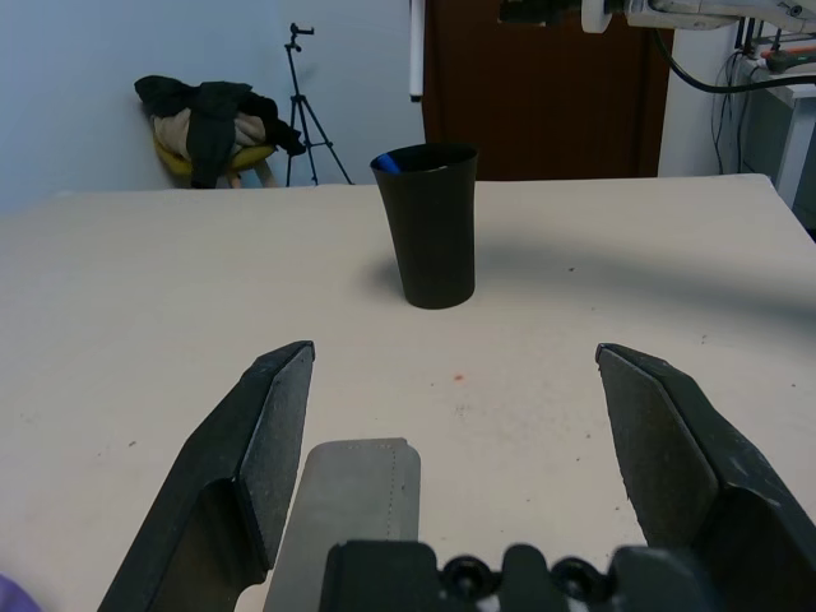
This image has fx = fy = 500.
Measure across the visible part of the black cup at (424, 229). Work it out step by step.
Real size ~ 13.3 cm
Edge pixels: (424, 144), (424, 307)
Size in the image = 307 - 144 = 163 px
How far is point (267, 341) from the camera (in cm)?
39.5
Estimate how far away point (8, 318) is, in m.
0.50
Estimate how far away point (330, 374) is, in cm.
34.5
